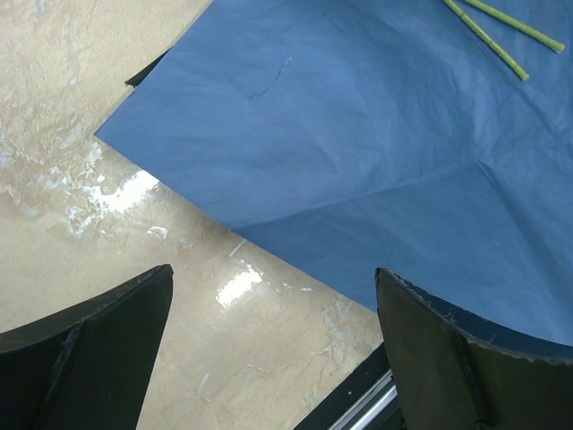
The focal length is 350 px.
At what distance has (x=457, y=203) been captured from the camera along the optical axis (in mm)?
302

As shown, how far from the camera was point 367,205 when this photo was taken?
27.9cm

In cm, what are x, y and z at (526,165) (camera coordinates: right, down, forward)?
(23.0, -5.1, 33.8)

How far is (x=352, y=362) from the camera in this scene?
320mm

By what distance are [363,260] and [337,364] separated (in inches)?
4.62

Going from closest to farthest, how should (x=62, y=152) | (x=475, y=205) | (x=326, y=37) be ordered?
(x=62, y=152), (x=326, y=37), (x=475, y=205)

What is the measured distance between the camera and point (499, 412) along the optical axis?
0.204ft

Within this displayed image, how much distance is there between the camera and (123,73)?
25.3cm

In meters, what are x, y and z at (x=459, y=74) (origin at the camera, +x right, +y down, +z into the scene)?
(0.151, -0.129, 0.311)

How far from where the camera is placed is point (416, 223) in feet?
0.931

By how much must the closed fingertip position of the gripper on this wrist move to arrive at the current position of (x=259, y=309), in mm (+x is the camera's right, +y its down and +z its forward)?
(-20, 53, 147)

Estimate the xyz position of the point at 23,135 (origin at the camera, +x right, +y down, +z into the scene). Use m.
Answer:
(-0.189, -0.058, 0.243)

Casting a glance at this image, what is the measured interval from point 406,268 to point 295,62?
18.0 cm

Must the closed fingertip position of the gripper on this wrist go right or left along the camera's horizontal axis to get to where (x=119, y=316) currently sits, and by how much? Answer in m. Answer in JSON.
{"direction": "left", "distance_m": 0.042}

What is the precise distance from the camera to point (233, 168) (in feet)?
0.822

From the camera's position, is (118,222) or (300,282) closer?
(118,222)

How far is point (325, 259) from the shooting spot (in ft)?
0.827

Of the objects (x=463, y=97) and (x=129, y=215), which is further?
(x=463, y=97)

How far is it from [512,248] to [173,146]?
0.284 metres

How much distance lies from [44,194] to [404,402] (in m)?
0.268

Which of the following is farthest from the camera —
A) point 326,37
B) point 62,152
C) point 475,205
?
point 475,205

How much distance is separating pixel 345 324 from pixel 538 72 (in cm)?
30.4

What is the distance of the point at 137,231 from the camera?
10.52 inches

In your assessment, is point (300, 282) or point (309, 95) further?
point (300, 282)

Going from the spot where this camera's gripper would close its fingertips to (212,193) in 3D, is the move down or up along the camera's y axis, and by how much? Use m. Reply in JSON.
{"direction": "up", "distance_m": 0.041}

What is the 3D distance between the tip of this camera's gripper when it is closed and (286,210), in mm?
115
